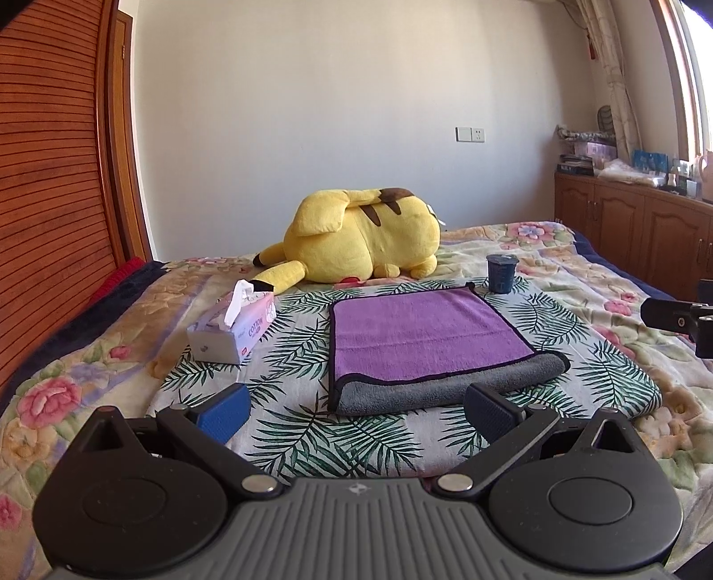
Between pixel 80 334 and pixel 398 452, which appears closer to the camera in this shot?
pixel 398 452

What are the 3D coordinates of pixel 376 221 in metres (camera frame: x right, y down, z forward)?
(0.040, -0.203, 0.754)

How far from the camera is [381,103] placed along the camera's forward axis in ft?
4.819

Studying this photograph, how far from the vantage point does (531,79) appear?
139.5 centimetres

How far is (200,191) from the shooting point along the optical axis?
5.211 ft

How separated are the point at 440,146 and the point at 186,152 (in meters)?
1.371

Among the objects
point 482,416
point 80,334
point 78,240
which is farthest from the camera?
point 78,240

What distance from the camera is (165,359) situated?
47.8 centimetres

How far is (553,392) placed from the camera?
32.6 centimetres

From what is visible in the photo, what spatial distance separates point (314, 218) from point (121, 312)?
48.2 cm

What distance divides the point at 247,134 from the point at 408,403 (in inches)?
65.09

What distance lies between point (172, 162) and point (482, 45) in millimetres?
1854

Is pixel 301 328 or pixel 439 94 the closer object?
pixel 301 328

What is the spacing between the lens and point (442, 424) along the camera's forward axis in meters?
0.311

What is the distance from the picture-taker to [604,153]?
50.76 inches

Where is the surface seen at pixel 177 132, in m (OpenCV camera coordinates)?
(-0.998, -0.963, 1.433)

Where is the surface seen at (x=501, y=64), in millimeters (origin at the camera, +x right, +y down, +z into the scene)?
(798, -1377, 1364)

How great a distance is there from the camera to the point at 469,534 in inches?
1.77

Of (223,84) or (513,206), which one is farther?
(513,206)

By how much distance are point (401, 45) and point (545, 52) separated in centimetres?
91.8

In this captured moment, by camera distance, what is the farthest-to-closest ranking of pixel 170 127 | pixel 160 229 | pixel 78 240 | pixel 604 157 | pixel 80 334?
1. pixel 160 229
2. pixel 170 127
3. pixel 604 157
4. pixel 78 240
5. pixel 80 334

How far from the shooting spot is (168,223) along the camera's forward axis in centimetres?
164.2

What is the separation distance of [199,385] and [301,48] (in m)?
1.714
